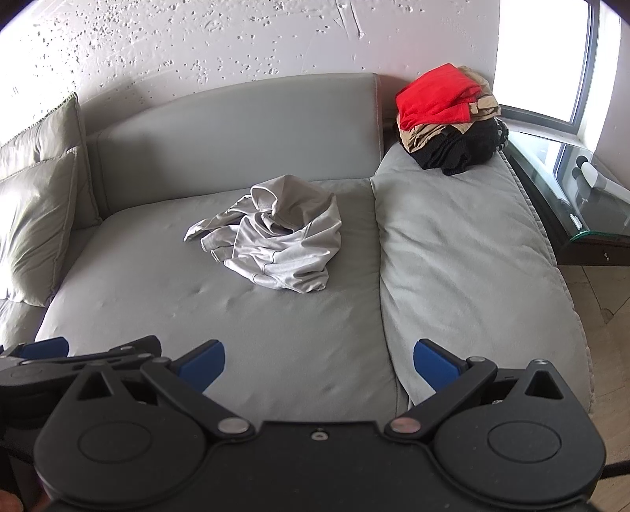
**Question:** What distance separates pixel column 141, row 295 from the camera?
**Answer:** About 485 millimetres.

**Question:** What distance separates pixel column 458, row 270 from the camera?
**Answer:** About 390 millimetres.

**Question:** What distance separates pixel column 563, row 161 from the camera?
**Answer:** About 626 millimetres.

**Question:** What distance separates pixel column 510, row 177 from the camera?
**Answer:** About 475 millimetres.

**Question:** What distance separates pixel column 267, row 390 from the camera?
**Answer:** About 349 millimetres.

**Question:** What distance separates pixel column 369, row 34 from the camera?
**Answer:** About 524 millimetres.

